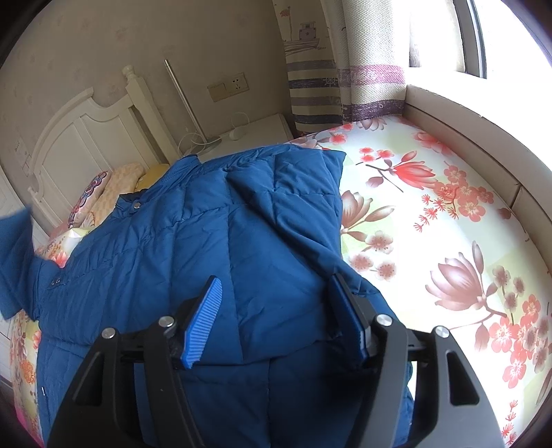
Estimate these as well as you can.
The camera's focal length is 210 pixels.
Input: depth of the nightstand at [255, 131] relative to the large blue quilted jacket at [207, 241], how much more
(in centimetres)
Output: Looks like 65.2 cm.
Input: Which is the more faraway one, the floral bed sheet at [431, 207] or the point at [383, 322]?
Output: the floral bed sheet at [431, 207]
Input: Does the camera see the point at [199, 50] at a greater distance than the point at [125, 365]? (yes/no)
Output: yes
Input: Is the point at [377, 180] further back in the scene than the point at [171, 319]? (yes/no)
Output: yes
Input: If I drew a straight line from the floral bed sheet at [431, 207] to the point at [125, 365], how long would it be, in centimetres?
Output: 22.8 cm
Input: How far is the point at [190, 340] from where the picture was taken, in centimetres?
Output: 6.9 cm or so.
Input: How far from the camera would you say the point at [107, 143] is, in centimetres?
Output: 82.7 cm.
